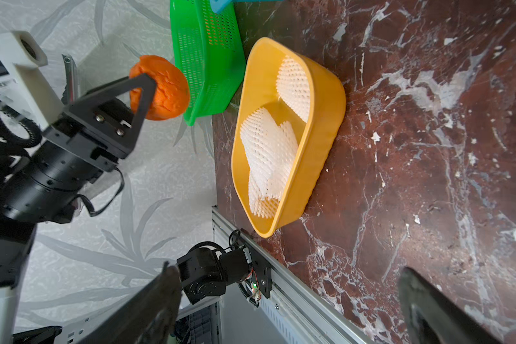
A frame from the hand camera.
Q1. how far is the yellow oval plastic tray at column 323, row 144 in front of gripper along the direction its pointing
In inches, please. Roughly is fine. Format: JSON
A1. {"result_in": 7}

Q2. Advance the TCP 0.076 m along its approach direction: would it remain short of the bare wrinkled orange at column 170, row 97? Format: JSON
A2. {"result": true}

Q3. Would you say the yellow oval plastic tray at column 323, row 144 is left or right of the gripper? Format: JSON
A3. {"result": "right"}

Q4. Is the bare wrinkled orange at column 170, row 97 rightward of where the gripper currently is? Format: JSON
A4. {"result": false}

